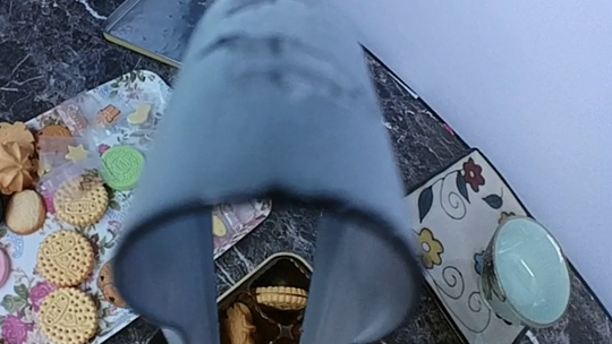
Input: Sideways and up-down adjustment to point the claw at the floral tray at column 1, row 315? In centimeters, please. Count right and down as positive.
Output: [-20.1, 14.7]
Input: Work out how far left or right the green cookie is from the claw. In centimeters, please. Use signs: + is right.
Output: -12.4
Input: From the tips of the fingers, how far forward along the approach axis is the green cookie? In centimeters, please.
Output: 22.9
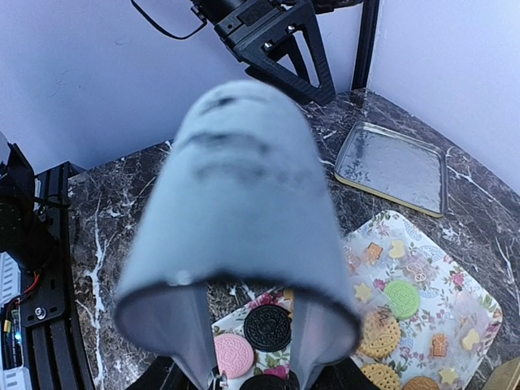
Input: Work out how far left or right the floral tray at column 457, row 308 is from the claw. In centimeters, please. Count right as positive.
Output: 22.9
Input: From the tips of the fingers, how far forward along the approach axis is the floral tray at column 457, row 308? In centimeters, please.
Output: 9.7
